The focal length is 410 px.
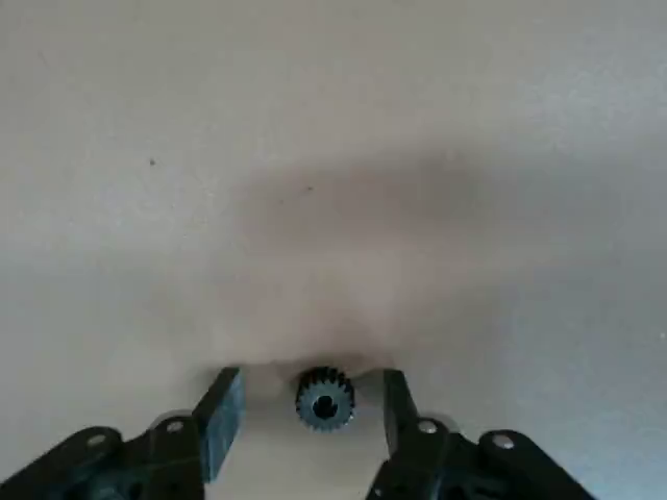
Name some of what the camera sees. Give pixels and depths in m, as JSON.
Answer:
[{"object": "gear", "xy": [324, 397], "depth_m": 0.149}]

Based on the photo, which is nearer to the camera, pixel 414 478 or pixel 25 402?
pixel 414 478

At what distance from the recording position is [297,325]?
152 mm

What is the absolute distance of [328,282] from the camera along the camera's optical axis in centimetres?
15.0

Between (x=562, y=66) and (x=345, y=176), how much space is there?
84mm

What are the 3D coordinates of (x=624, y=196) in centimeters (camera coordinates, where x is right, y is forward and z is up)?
(10.5, 14.5, 2.2)

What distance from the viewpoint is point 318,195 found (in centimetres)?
14.5

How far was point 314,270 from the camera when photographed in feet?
0.489

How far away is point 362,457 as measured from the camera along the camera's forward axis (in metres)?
0.160

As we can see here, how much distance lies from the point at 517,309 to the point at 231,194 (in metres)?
0.114

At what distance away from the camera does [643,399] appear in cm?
15.6

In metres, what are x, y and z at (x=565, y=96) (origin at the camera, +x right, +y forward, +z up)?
(0.081, 0.140, 0.056)

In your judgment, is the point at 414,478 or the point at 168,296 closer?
the point at 414,478

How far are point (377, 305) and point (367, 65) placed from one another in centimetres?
8.5

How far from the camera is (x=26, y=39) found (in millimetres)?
137

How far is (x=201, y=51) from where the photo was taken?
0.453 ft

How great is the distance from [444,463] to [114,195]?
0.136 metres

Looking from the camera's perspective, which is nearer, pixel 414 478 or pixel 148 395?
pixel 414 478
